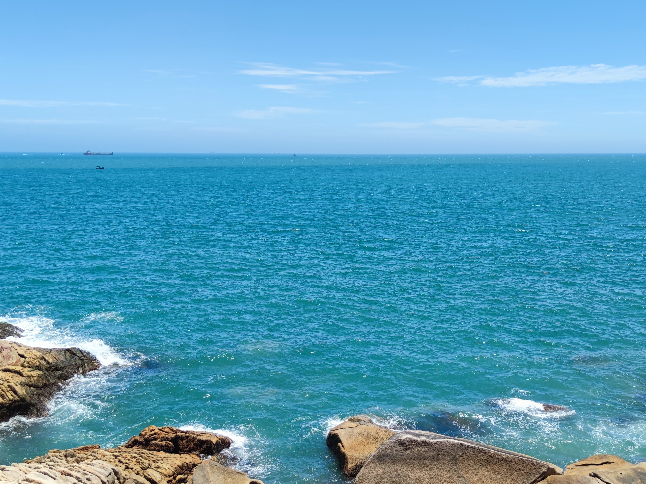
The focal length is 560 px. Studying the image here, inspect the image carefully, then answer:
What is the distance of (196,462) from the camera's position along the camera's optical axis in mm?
23850

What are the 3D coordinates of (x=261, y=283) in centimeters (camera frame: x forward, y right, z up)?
(5144, -556, -381)

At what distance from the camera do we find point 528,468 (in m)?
19.2

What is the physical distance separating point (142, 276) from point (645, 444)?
43.5 m

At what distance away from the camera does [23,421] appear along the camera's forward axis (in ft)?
96.1

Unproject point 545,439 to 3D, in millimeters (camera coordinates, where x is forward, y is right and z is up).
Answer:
(26060, 10660, -9494)

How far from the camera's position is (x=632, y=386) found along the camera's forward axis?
3107 cm

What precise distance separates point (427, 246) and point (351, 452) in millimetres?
45158

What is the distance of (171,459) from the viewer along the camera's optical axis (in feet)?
75.1

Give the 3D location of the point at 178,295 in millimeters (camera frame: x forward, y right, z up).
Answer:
(48063, -12055, -4516)

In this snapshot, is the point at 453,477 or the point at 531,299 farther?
the point at 531,299

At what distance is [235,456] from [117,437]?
6025 millimetres

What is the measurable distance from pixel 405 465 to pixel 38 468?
12.1 metres

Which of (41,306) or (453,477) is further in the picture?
(41,306)

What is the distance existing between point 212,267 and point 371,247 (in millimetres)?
19552

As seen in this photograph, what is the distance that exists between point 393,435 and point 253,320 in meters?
22.7

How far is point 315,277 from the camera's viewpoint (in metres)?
53.5

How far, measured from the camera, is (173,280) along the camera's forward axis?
172 ft

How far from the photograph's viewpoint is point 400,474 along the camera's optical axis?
19.6 metres

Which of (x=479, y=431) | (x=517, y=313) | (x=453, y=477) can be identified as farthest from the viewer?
(x=517, y=313)

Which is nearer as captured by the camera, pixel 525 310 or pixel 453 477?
pixel 453 477

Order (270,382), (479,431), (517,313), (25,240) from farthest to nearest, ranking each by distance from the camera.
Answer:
(25,240), (517,313), (270,382), (479,431)

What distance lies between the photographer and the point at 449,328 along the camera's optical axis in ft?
129
